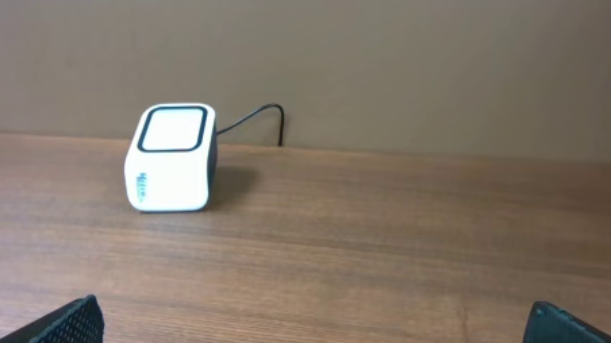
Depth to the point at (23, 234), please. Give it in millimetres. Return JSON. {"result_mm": 455}
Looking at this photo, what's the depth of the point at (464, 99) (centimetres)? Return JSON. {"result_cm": 57.9}
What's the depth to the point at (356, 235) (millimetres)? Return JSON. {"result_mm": 446}
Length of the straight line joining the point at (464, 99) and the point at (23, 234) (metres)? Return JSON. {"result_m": 0.542}
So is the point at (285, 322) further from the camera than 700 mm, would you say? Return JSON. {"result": false}
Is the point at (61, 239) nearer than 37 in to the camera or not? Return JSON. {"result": true}
